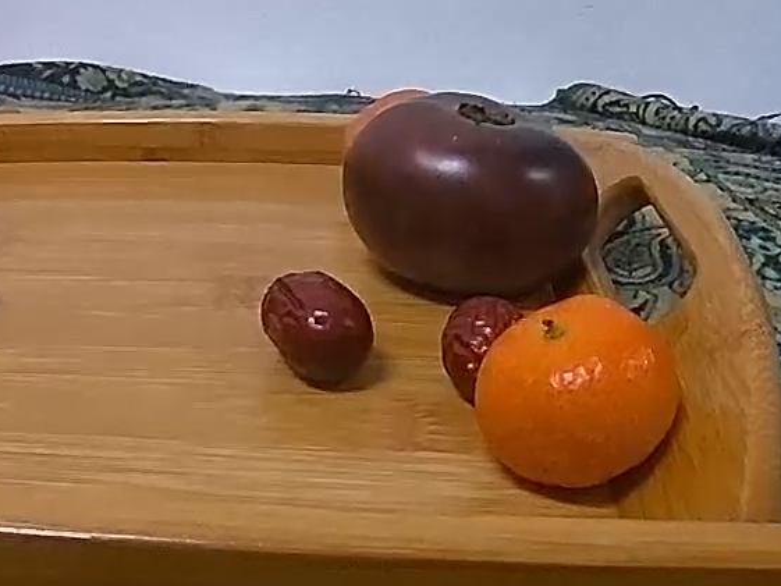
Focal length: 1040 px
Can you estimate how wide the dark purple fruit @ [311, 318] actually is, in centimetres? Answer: Around 2.0cm
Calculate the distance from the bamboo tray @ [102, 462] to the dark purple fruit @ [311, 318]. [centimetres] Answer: Around 5.2cm
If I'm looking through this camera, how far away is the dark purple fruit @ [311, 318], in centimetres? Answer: Around 21.2cm
